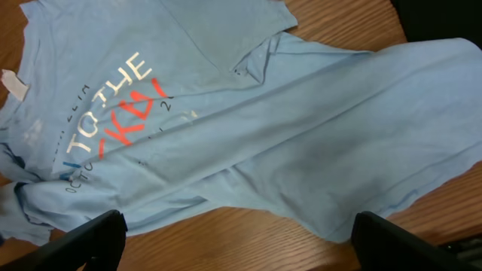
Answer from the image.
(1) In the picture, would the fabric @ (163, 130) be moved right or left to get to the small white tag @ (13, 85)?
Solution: Left.
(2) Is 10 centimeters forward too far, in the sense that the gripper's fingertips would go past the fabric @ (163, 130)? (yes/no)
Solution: No.
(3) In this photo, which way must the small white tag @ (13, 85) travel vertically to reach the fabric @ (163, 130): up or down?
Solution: Down.
